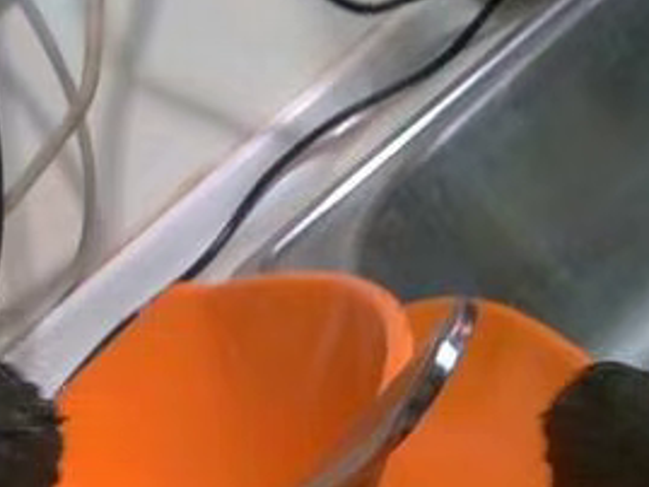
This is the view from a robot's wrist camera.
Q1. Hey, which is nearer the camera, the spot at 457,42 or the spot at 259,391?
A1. The spot at 259,391

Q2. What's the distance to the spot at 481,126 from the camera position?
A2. About 0.504 m

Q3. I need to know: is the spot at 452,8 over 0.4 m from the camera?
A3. Yes

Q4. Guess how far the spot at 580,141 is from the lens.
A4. About 0.524 m

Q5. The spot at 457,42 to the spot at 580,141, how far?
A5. About 0.104 m

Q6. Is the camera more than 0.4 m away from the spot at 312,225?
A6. Yes

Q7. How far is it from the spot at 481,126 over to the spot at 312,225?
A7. About 0.098 m

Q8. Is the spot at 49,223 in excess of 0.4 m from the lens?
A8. Yes

